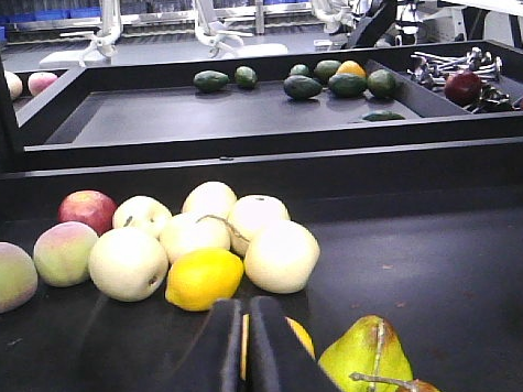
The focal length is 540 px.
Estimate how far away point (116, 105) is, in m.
1.445
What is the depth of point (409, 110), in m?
1.253
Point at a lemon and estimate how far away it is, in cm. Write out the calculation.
Pixel: (205, 275)
Endpoints: (167, 279), (240, 279)
Apparent span = 240 - 167 = 73 px
Actual span ≈ 7.9 cm
Depth = focal length × actual span / apparent span = 540 × 7.9 / 73 = 58.4 cm
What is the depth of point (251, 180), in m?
0.828
